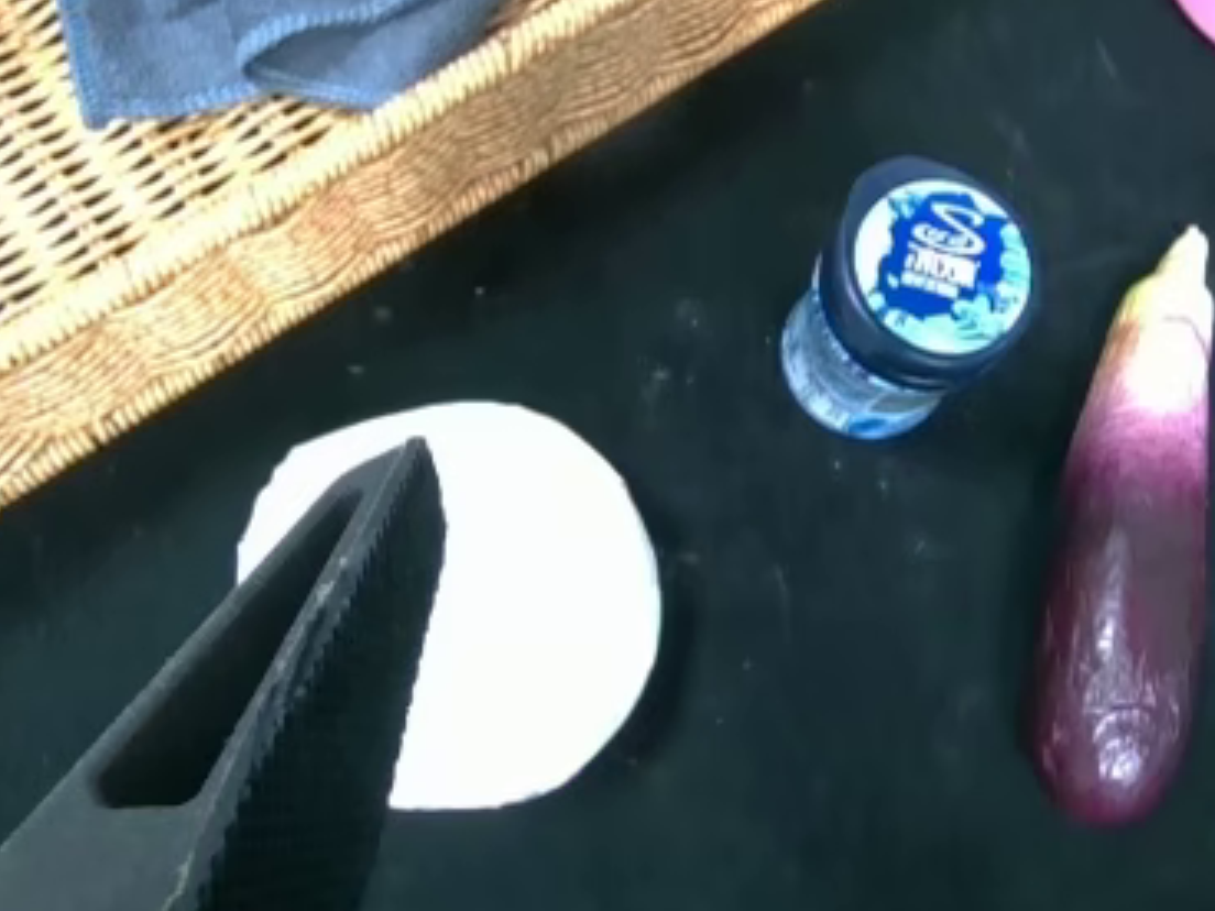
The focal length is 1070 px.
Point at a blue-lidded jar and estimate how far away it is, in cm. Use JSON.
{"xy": [912, 315], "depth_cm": 22.7}
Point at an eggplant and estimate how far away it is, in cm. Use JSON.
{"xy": [1117, 665], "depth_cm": 26.4}
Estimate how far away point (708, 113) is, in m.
0.312
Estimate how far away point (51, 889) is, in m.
0.066
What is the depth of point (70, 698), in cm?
27.2
